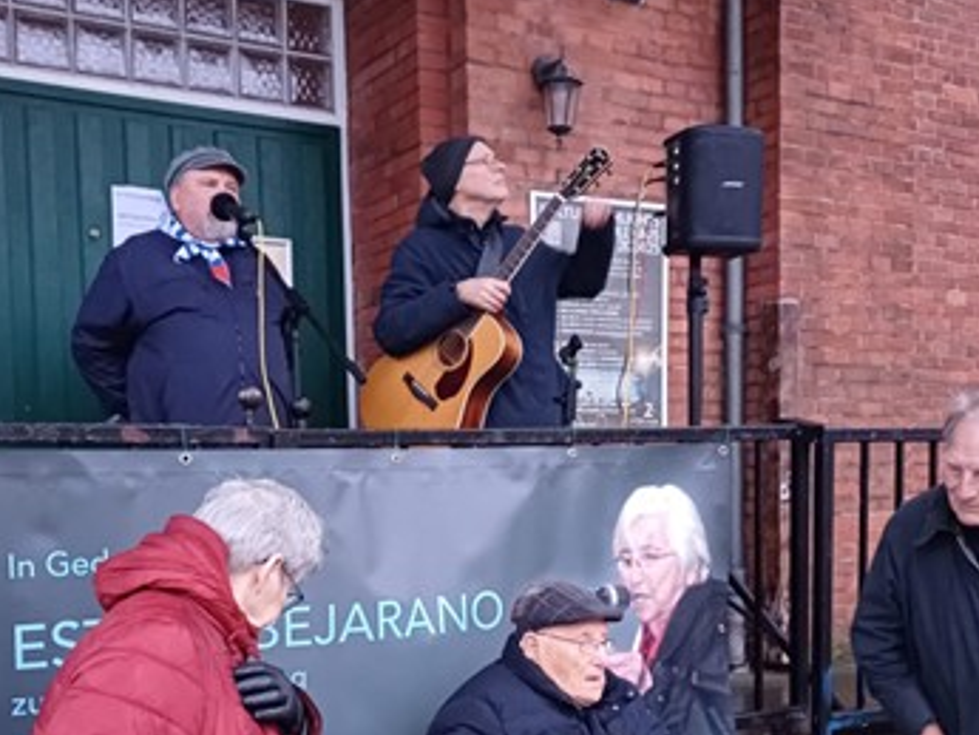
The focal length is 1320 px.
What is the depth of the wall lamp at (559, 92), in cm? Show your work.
Endpoints: (543, 55), (567, 135)
True span ~ 34.6 cm
Span in pixels = sqrt((567 - 543)**2 + (135 - 55)**2) = 84 px
Depth = focal length * true span / span in pixels = 1320 * 34.6 / 84 = 543.7 cm
